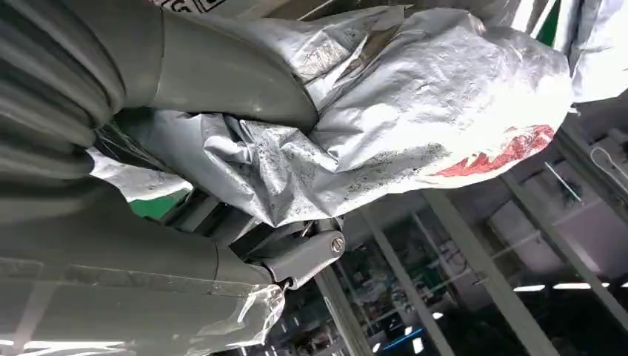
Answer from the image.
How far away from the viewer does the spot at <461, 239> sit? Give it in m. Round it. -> 3.03 meters.
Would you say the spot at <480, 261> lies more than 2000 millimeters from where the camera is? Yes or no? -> Yes.
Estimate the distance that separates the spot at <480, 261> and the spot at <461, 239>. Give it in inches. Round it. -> 10 inches.
